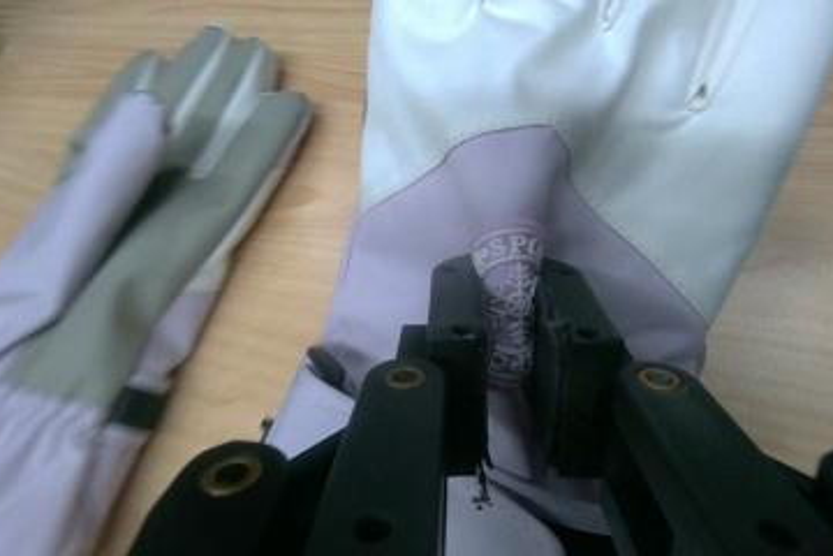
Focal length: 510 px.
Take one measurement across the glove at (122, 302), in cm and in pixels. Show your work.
Physical size ≈ 8.6 cm
Opposite edges: (12, 246), (196, 340)
Size in the image = √((196 − 12)² + (340 − 246)²) = 207 px
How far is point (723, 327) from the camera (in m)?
0.17
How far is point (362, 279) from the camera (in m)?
0.13
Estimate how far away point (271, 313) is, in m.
0.21
